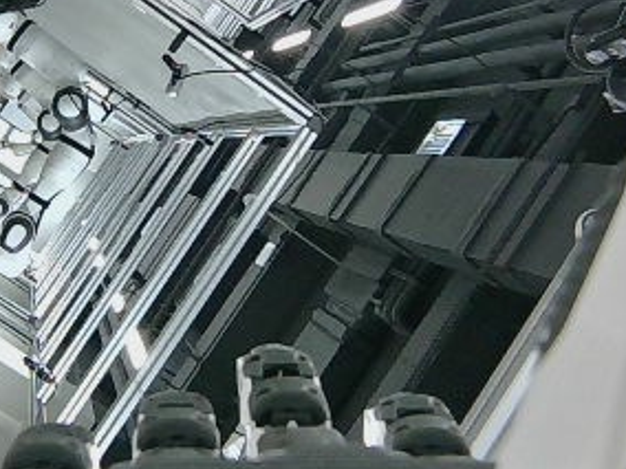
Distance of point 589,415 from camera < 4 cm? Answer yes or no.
No.
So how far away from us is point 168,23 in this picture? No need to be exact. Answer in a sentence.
From the lens, point 168,23 is about 235 cm away.
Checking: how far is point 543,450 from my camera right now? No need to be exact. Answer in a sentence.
Point 543,450 has a depth from the camera of 11 cm.
